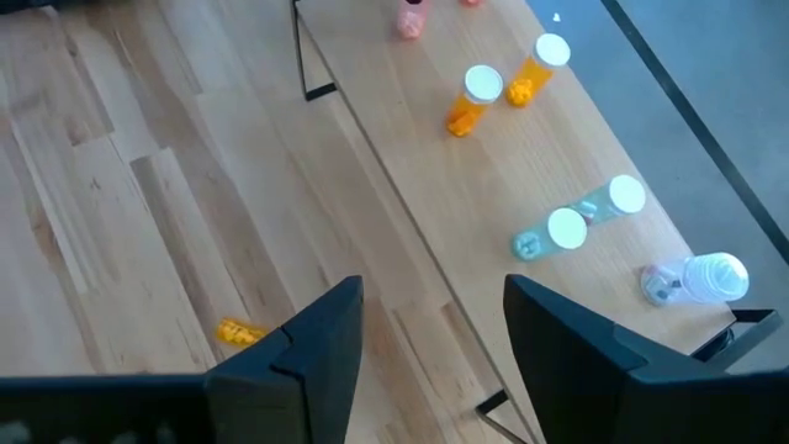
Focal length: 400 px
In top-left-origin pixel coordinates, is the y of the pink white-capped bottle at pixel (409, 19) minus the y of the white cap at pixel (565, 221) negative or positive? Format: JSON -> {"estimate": "negative"}
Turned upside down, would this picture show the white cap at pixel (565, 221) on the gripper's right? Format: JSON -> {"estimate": "no"}
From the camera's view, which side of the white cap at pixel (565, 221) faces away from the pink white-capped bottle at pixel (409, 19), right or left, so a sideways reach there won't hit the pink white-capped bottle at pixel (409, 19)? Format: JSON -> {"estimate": "right"}
